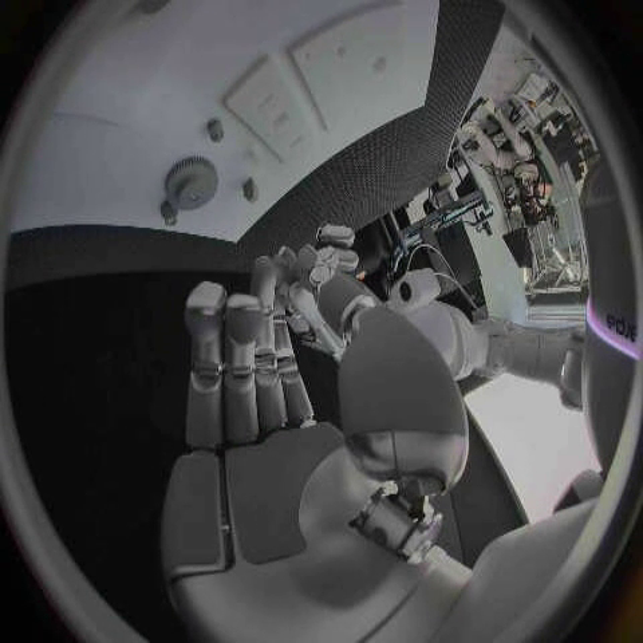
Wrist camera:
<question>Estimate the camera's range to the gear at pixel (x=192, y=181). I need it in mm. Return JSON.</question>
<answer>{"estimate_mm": 145}</answer>
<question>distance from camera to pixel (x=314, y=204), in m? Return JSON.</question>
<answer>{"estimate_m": 0.354}</answer>
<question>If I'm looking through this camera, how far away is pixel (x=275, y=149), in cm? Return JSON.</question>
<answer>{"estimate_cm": 17.8}</answer>
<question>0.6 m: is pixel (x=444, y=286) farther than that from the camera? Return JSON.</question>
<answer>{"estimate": true}</answer>
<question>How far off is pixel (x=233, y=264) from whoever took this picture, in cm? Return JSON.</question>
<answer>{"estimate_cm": 41.7}</answer>
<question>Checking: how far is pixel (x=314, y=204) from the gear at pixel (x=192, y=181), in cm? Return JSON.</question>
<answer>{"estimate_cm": 25.7}</answer>
